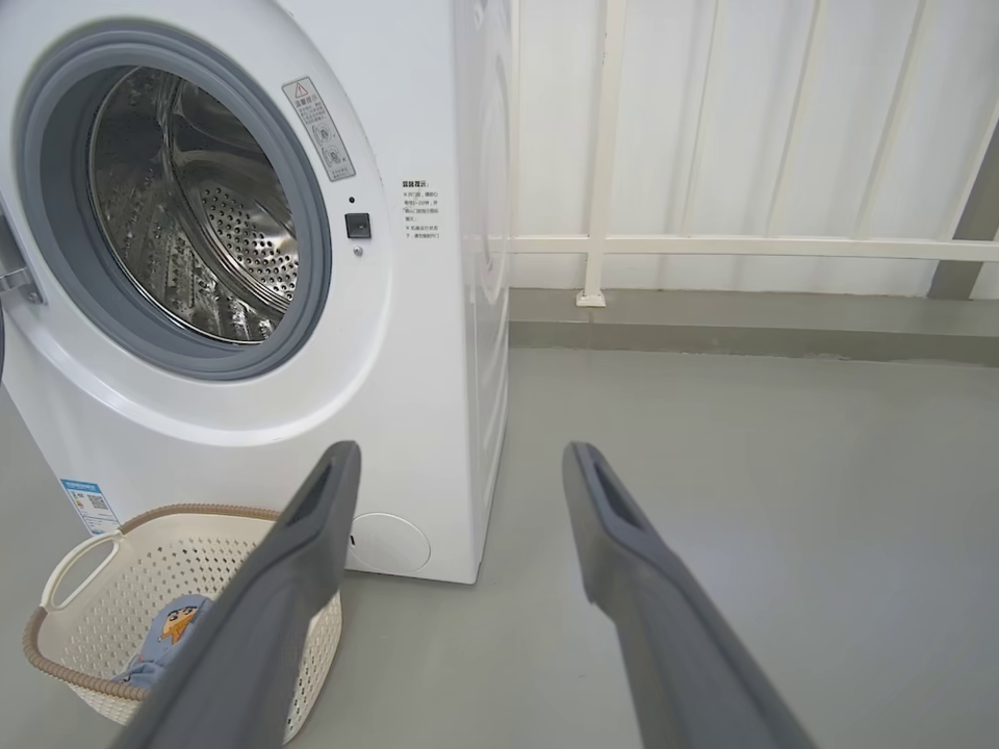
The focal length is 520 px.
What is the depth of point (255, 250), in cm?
82.8
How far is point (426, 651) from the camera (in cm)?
58.0
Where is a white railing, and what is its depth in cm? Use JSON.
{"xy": [595, 242], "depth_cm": 119.9}
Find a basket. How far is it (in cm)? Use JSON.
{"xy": [179, 552], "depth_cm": 63.5}
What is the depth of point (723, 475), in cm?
81.0
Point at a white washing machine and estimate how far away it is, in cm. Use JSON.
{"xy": [211, 164], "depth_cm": 77.1}
